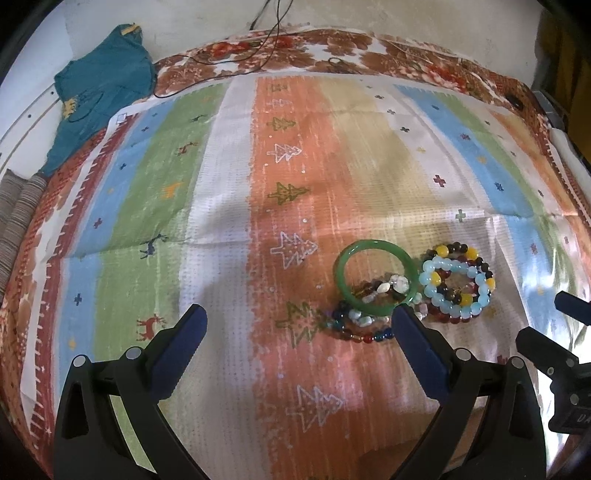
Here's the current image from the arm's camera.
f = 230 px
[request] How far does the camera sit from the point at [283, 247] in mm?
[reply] 205 millimeters.
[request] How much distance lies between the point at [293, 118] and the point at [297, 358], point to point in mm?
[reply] 313 millimeters.
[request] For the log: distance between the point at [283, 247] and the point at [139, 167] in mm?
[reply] 269 millimeters.
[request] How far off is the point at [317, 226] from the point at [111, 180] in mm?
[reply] 338 millimeters.
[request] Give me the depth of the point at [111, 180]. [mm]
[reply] 265 millimeters.
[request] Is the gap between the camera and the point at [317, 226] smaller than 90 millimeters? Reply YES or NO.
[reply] NO.
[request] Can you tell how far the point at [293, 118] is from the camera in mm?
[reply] 305 millimeters.
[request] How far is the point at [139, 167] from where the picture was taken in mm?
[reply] 270 millimeters.
